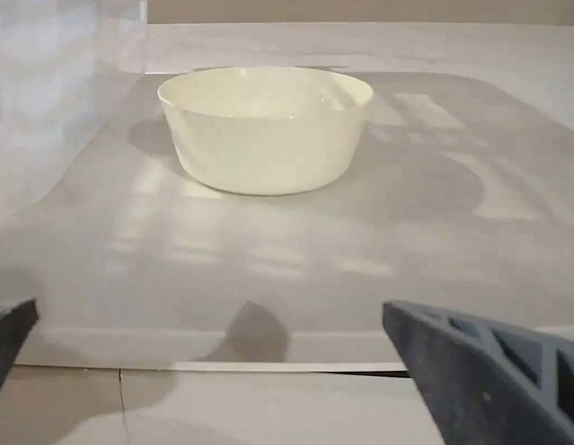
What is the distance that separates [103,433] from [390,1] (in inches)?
44.79

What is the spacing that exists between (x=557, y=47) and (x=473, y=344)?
815 millimetres

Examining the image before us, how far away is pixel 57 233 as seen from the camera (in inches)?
9.37

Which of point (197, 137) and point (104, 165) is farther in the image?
point (104, 165)

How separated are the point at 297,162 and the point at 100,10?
0.17 m

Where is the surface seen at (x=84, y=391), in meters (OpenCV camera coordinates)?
(-0.066, 0.057, 0.175)

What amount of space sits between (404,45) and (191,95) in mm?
499

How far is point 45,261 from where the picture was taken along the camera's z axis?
0.714 ft

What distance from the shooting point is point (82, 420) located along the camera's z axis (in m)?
0.17

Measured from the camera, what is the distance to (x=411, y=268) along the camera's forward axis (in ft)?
0.75

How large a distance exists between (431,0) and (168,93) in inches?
39.27

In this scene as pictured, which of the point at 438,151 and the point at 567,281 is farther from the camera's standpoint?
the point at 438,151

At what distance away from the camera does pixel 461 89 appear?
0.50 meters

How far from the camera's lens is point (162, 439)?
0.530ft

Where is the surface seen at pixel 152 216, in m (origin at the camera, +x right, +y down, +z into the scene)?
(-0.065, -0.002, 0.258)

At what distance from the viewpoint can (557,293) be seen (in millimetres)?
215

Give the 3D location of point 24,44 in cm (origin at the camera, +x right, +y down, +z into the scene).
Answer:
(-11.2, -7.6, 21.2)

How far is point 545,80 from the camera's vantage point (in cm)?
55.2

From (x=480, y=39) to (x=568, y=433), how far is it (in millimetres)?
829

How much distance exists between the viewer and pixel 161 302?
0.650ft

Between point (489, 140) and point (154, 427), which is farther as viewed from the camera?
point (489, 140)

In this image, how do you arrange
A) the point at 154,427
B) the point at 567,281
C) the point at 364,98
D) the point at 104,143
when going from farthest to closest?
the point at 104,143 → the point at 364,98 → the point at 567,281 → the point at 154,427

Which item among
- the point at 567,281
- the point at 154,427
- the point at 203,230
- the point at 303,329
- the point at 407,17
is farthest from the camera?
the point at 407,17
